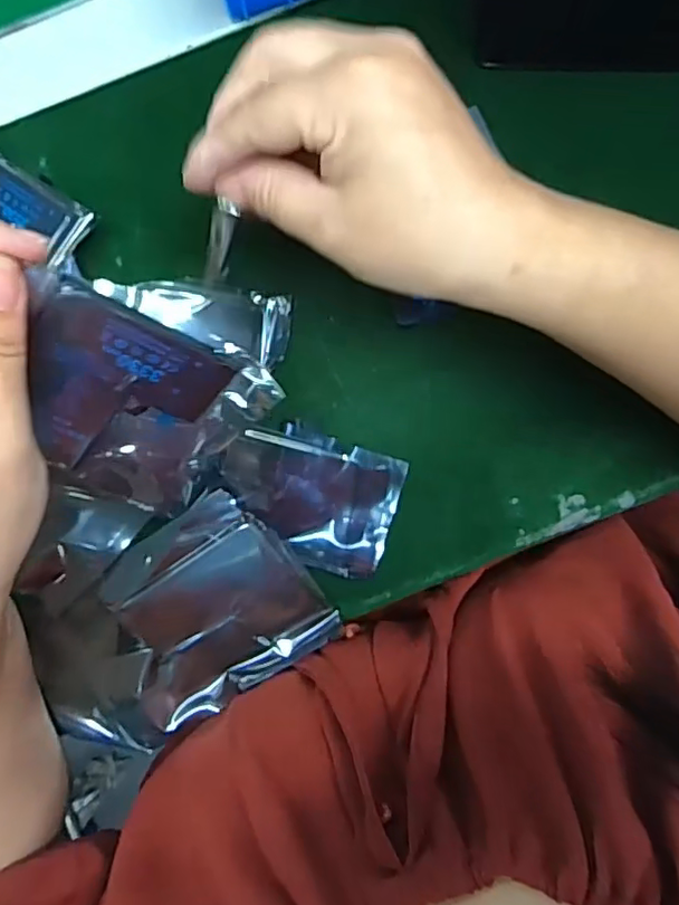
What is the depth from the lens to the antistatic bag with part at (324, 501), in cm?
32.5
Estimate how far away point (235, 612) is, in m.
0.30
